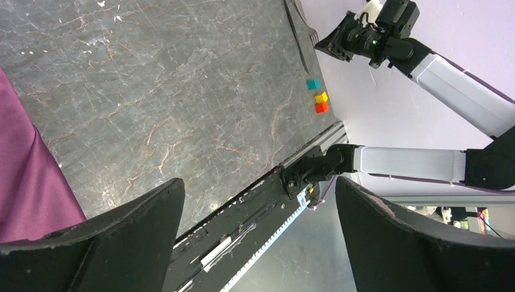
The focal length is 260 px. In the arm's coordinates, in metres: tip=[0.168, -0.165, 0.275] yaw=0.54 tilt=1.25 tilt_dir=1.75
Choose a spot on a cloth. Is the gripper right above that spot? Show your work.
Cloth: at (40, 208)
Going straight down, the gripper lands at: (103, 193)
Offset right in the picture ≈ -0.064 m
Offset up in the picture ≈ -0.018 m
Picture right, in the arm's axes = (cos(yaw), sin(yaw)) = (cos(0.54), sin(0.54)) = (0.858, 0.514)
Picture up, in the arm's axes = (-sin(yaw), cos(yaw)) = (-0.514, 0.858)
Move = offset right * picture right + offset up * picture up = -0.064 * (0.858, 0.514) + (-0.018) * (-0.514, 0.858) = (-0.046, -0.048) m
Target = tip + move = (0.168, -0.165) + (-0.046, -0.048) = (0.122, -0.213) m
Length of the move = sqrt((-0.046)^2 + (-0.048)^2) = 0.066 m
Lined up (within 0.02 m)? 0.066 >= 0.02, so no
